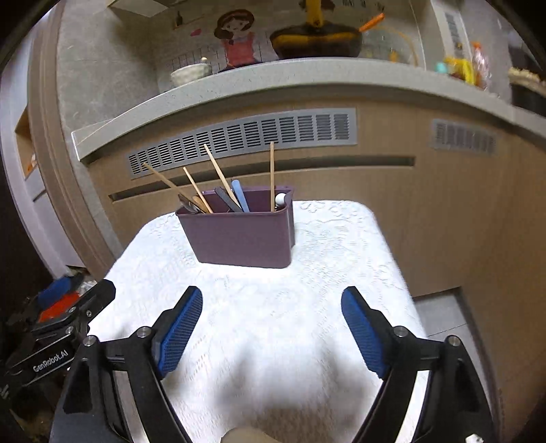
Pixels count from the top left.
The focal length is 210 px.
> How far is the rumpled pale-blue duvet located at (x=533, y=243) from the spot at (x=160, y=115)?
Not found.
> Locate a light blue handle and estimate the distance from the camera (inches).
(x=241, y=194), 14 inches
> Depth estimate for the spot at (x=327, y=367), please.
About 8 inches.
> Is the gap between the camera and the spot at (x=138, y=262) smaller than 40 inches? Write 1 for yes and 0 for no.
1
